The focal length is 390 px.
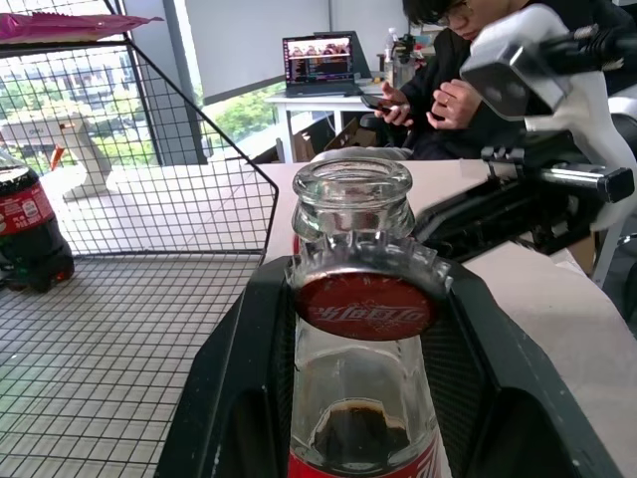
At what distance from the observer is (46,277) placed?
0.34 metres

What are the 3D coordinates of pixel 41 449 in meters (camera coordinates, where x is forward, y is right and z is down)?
(0.214, -0.153, 0.113)

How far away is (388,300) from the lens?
0.07m

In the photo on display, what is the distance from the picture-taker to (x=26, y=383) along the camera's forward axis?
0.25 meters

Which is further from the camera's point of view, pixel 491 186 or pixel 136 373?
pixel 136 373

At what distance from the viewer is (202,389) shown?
5.9 centimetres

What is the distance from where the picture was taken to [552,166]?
16.8 cm

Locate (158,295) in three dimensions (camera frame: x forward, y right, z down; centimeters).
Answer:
(32.7, -13.4, 4.3)

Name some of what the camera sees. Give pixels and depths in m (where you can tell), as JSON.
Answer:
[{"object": "person", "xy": [453, 71]}, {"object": "red crown cap", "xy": [365, 304], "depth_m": 0.074}]

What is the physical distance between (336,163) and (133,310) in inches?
11.16

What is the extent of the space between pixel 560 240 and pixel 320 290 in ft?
0.51

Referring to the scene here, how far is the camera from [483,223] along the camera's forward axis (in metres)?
0.17

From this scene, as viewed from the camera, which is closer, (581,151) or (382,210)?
(382,210)

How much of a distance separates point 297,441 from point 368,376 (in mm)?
29

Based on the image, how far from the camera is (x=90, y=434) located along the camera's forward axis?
0.22 meters

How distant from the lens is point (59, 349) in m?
0.28

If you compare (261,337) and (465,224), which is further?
(465,224)

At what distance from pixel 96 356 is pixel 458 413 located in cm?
27.4
